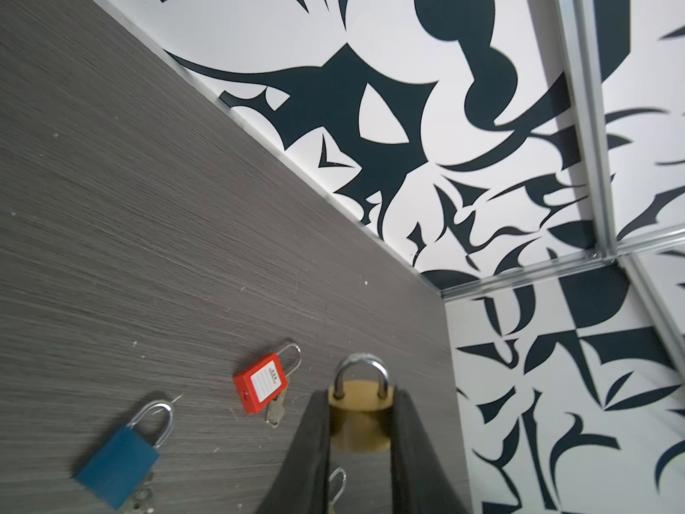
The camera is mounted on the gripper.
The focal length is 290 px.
Q: Distance of the surface at (153, 283) from the lens?
A: about 27.9 cm
Q: Relative to the surface at (179, 361), how far back does the surface at (272, 85) sit?
A: about 13.6 cm
Q: How far into the scene is the surface at (590, 248), counting from the camera?
A: about 68.8 cm
Q: Please verify whether the lens is less than 30 cm from the surface at (455, 414). Return a boolean.
A: false
Q: I want to know how far the surface at (87, 47) is from the camera.
A: about 29.2 cm
